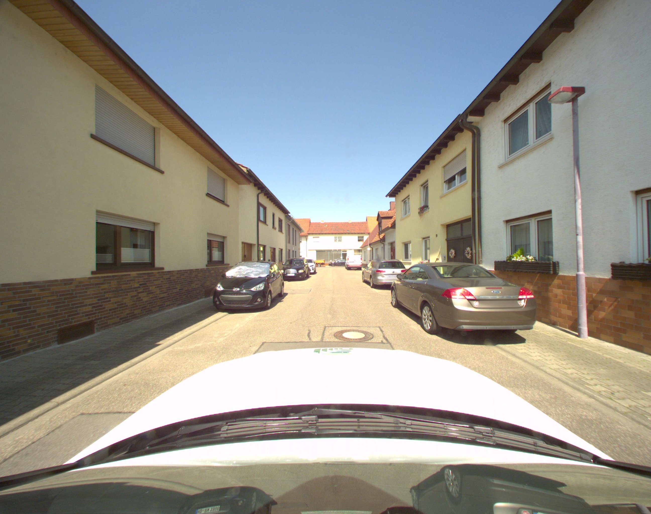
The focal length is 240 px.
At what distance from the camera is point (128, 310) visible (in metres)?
5.88

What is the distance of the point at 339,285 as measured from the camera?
521 inches

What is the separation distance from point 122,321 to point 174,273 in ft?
7.18

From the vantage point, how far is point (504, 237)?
691 centimetres

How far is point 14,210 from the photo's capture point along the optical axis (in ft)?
12.4

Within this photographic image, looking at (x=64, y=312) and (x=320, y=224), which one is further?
(x=320, y=224)

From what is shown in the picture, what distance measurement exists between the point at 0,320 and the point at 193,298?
5020 millimetres

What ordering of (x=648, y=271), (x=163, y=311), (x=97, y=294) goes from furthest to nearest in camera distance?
(x=163, y=311)
(x=97, y=294)
(x=648, y=271)

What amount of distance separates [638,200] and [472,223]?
13.9 feet

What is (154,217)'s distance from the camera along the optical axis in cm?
684

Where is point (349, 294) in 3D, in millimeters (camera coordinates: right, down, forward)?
(803, 1619, 10179)

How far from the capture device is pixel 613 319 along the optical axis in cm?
414

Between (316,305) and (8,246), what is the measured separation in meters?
6.36

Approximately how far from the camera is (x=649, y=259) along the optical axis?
139 inches

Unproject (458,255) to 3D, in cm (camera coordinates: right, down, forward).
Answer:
(522, -1, 992)

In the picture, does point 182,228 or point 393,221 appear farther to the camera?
point 393,221

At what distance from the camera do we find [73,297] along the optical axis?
463 centimetres

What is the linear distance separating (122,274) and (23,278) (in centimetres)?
188

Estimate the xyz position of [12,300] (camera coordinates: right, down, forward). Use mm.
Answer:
(-4876, 673, 3738)

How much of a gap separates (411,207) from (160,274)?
12910 mm

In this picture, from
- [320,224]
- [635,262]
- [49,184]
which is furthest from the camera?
[320,224]

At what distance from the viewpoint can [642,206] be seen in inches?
153
